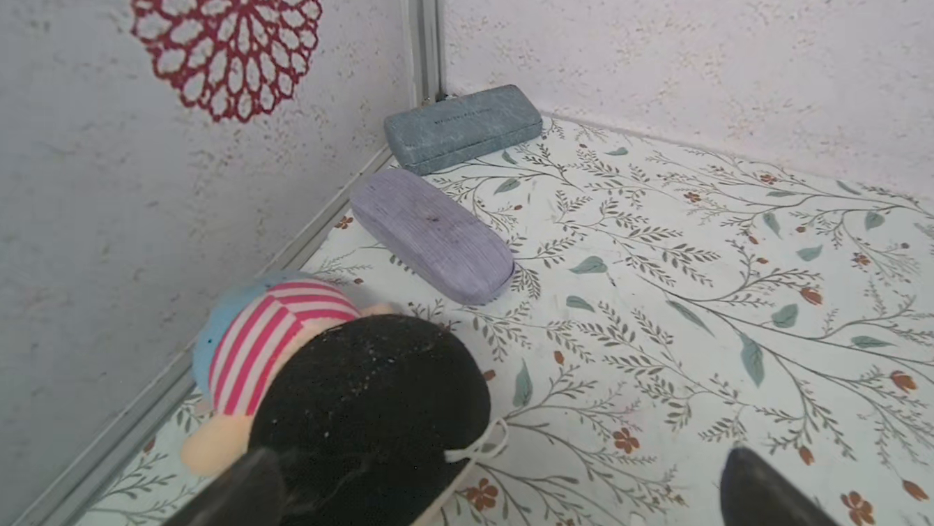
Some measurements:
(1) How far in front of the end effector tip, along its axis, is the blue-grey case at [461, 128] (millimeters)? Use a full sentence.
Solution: To be level with the blue-grey case at [461, 128], the gripper must still advance 394 mm.
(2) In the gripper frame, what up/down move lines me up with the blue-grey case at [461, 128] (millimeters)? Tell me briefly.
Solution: The gripper should go 56 mm down.
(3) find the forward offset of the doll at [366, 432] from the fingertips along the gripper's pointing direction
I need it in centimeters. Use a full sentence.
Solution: Moving straight along its axis, the tool tip reaches the level of the doll at [366, 432] after 6.6 cm.
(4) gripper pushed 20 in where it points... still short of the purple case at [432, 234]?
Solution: no
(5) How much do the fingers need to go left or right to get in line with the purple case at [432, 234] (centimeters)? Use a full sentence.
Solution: Lining my fingers up with the purple case at [432, 234] takes a sideways move of 6.2 cm to the left.
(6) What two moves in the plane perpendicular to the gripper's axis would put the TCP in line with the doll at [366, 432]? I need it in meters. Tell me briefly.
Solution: Shift 0.058 m to the left and 0.069 m down.
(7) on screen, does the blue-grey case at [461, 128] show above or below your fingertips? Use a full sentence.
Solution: In the 2D image, the blue-grey case at [461, 128] is above the fingertips.
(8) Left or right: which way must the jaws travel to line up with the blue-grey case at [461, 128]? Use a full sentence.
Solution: Relative to the end effector, the blue-grey case at [461, 128] falls on the left.
